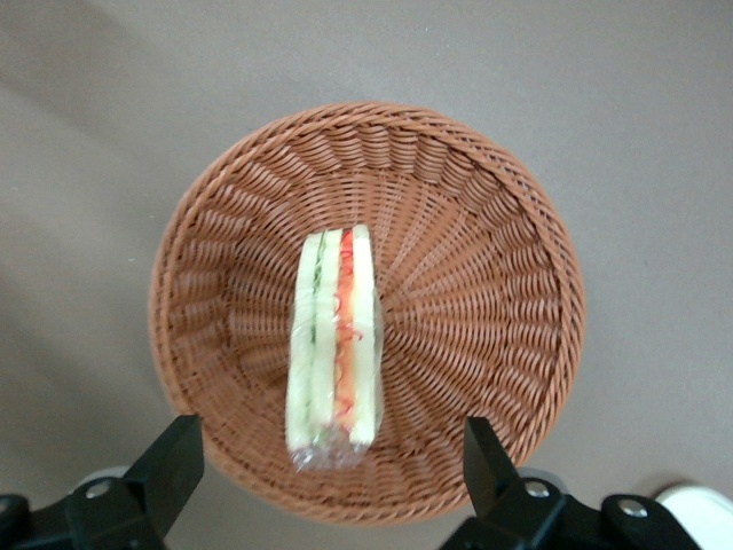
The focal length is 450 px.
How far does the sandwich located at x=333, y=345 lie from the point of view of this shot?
254 mm.
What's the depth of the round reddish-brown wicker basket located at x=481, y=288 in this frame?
331 mm.
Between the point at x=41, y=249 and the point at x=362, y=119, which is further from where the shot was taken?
The point at x=41, y=249.
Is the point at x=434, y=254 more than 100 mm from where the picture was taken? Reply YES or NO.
YES.
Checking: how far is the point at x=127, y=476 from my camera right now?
113 mm.
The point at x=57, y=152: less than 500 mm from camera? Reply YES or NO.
YES.
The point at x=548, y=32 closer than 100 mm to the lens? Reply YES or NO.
NO.
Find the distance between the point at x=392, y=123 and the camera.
276 mm.
